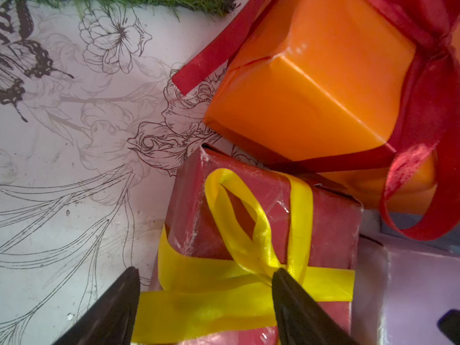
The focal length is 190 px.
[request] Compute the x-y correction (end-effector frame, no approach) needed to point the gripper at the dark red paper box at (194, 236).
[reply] 0.6 cm to the left, 1.6 cm up
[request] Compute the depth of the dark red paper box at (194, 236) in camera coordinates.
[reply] approximately 9.8 cm
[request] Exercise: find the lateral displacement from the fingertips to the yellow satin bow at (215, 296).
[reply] 0.4 cm to the right
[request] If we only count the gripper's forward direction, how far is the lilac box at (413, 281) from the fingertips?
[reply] approximately 3.8 cm
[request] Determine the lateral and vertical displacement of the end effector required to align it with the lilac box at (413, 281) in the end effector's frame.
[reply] 16.6 cm to the right, 5.7 cm down
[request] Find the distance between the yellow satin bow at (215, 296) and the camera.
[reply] approximately 9.5 cm
